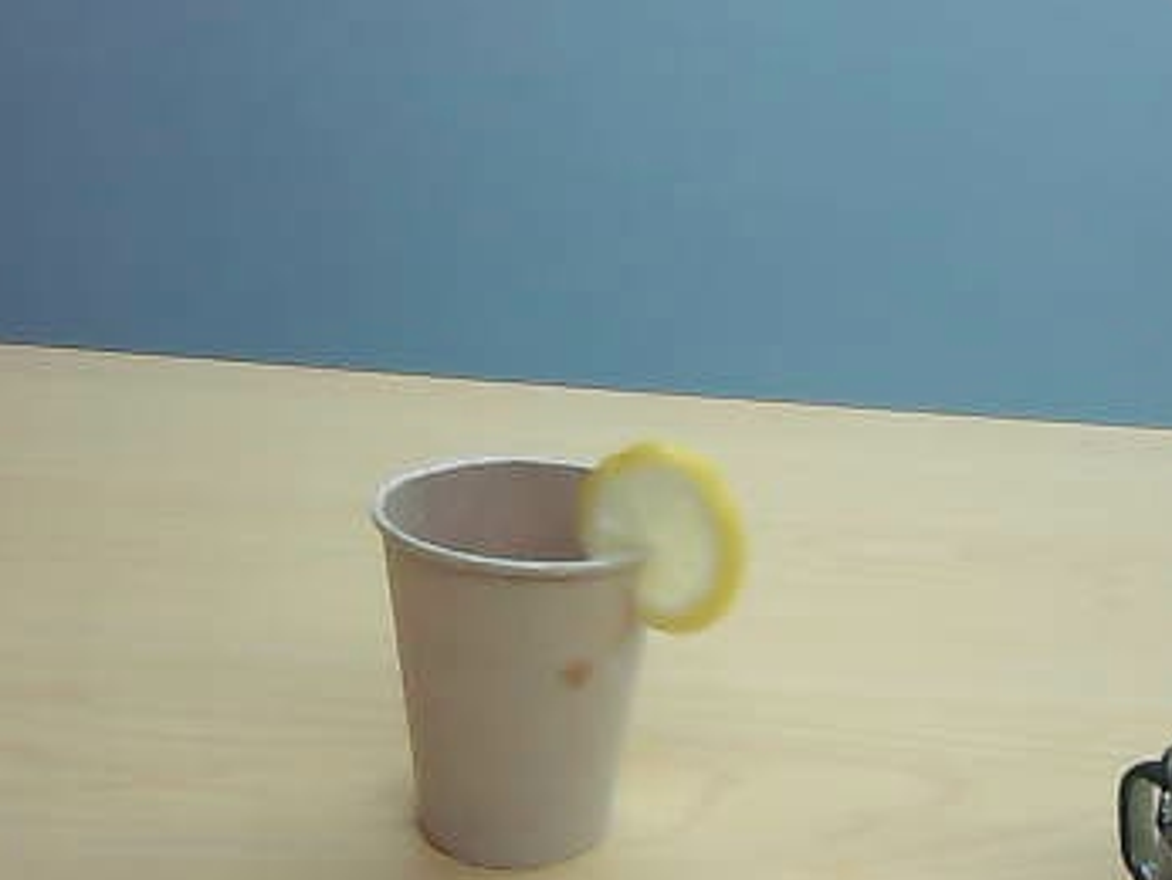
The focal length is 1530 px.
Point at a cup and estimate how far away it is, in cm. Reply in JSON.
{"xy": [519, 638], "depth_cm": 37.0}
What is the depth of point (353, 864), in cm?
40.2
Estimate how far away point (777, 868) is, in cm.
42.0
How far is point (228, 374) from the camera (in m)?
0.753
